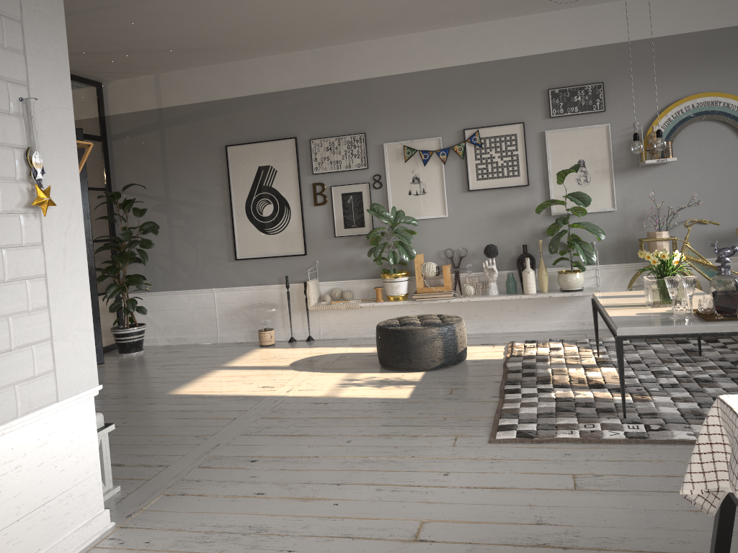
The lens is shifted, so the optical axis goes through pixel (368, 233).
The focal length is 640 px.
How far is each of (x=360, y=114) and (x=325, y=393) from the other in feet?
10.1

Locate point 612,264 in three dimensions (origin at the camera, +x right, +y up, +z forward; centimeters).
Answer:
(226, -29, 590)

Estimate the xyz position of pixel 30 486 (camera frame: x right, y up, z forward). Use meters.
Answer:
(-1.21, -0.91, 2.29)

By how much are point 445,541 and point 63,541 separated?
56.4 inches

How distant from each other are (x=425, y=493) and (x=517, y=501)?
0.39m

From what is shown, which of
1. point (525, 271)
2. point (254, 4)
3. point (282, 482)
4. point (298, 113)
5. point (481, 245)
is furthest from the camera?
point (298, 113)

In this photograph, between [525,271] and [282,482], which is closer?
[282,482]

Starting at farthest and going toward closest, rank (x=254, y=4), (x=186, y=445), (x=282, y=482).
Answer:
1. (x=254, y=4)
2. (x=186, y=445)
3. (x=282, y=482)

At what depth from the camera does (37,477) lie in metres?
2.33

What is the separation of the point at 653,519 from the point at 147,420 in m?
3.11

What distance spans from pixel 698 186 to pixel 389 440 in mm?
3963

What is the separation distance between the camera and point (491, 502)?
8.54ft

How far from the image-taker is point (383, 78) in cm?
640

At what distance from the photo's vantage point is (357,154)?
21.2ft

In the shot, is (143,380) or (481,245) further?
(481,245)

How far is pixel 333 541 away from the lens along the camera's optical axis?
2378 mm

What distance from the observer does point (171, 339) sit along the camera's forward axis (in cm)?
709

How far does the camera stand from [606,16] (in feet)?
19.2

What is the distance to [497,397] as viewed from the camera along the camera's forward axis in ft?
13.2

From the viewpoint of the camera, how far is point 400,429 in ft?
11.7

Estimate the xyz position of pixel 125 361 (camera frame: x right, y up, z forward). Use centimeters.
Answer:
(-242, -127, 634)

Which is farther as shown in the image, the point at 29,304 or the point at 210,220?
the point at 210,220

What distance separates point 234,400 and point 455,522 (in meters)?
2.41
